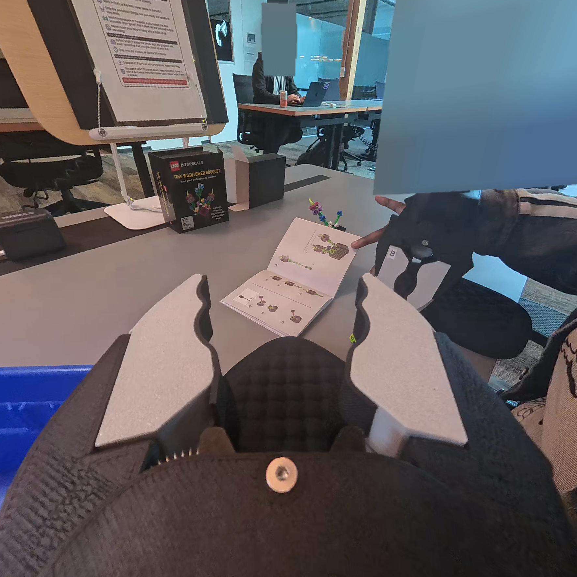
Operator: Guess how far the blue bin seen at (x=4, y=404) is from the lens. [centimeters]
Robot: 15.1 centimeters.
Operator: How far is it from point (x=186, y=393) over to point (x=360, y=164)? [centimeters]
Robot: 451.9 centimeters.
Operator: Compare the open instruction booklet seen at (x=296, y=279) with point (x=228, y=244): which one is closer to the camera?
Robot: The open instruction booklet seen at (x=296, y=279).
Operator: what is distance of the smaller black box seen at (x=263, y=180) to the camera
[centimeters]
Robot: 61.3 centimeters.
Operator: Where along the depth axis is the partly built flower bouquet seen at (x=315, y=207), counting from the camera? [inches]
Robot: 18.5 inches.
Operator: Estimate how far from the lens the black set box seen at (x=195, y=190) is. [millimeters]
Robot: 489 millimeters.
